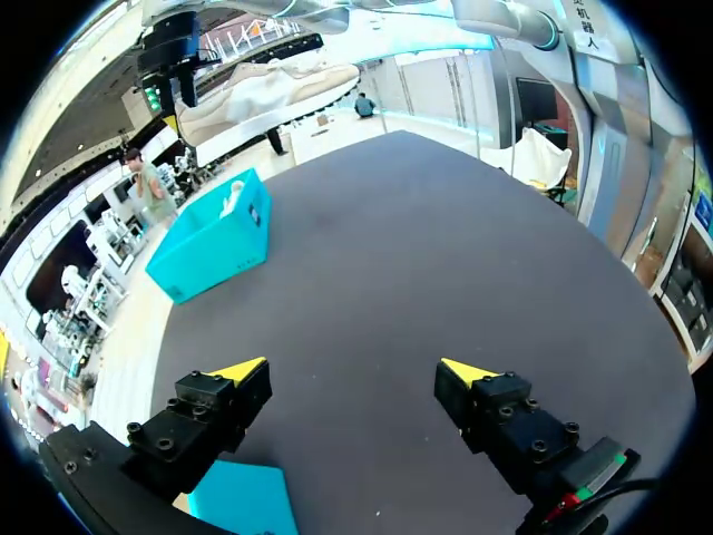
the spot at pixel [260, 155] distance from the spot at pixel [384, 103] (inches): 142.4
deeper of the spot at pixel [523, 407] and the spot at pixel [314, 253]: spot at pixel [314, 253]
camera depth of the spot at pixel [264, 235] (inches): 21.5
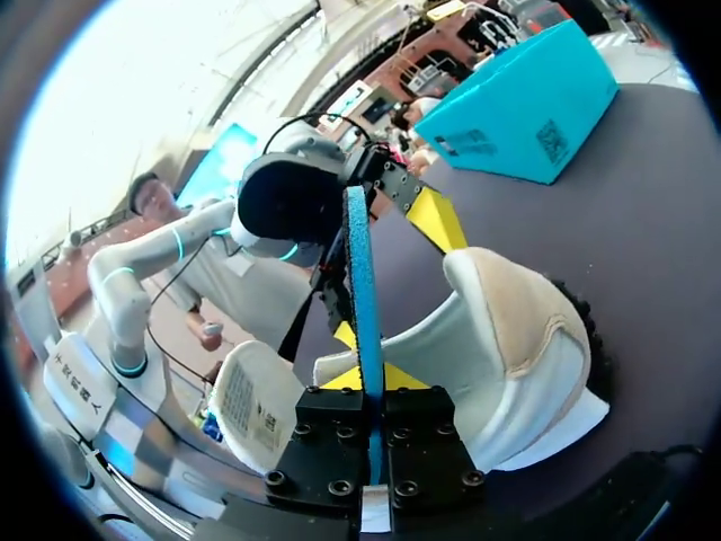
the spot at pixel [518, 301] distance from the spot at pixel [248, 462] (inches): 4.9
deeper of the spot at pixel [453, 157] and the spot at pixel [518, 301]: spot at pixel [453, 157]
camera depth of the spot at pixel [460, 210] (inches): 14.4
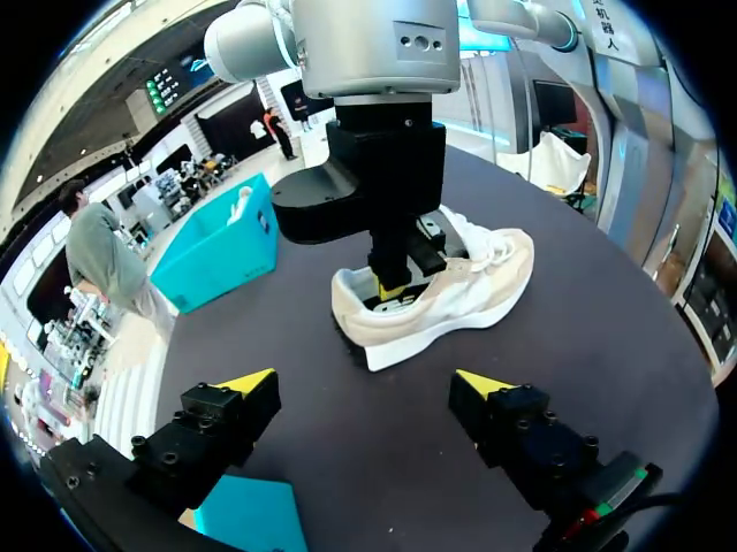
the spot at pixel [495, 177] distance from the spot at pixel [371, 362] (inches): 21.4
deeper of the spot at pixel [495, 177] and the spot at pixel [513, 365]: spot at pixel [495, 177]
camera depth of the spot at pixel [371, 362] (inches): 10.8
